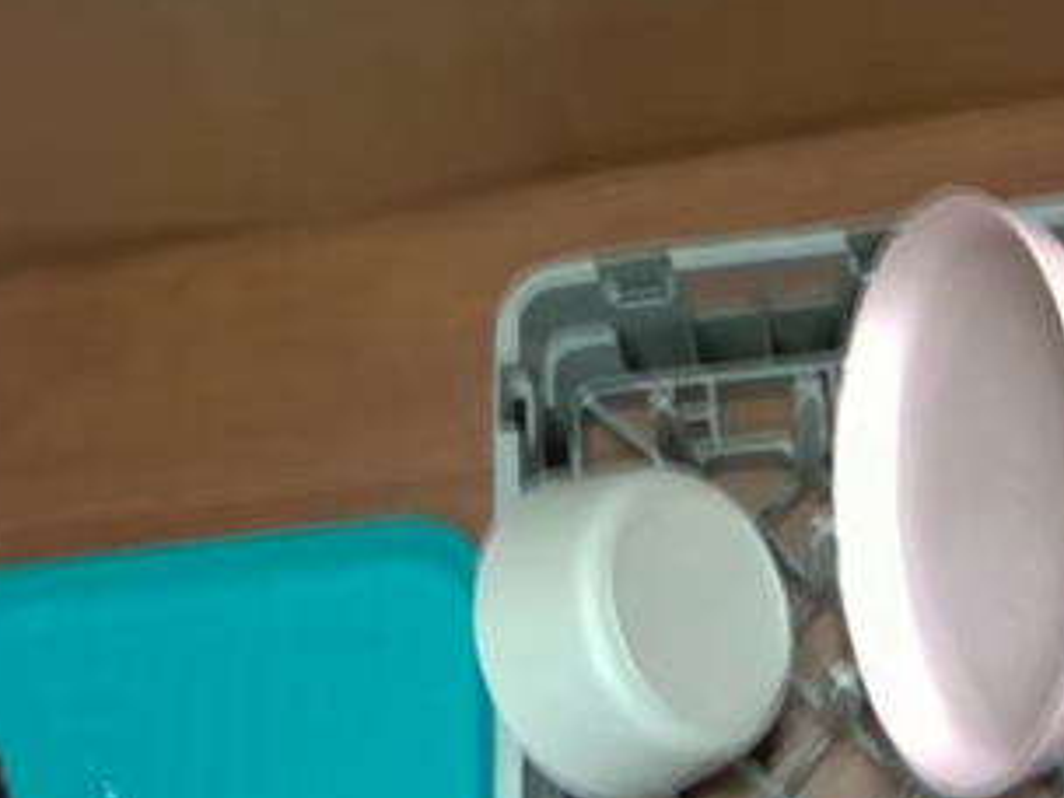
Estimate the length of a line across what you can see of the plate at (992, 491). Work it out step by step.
Physical span ≈ 16.8 cm
Opposite edges: (973, 193), (1002, 791)
Apparent span = √((1002 - 973)² + (791 - 193)²) = 599 px
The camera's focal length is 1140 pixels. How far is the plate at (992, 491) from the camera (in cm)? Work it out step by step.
Distance from the camera = focal length · physical span / apparent span = 1140 · 16.8 / 599 = 32.0 cm
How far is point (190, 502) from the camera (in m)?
0.555
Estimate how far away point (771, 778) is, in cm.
42.8
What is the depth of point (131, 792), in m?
0.495
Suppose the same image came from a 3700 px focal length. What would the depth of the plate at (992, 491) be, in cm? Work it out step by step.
Distance from the camera = focal length · physical span / apparent span = 3700 · 16.8 / 599 = 103.8 cm
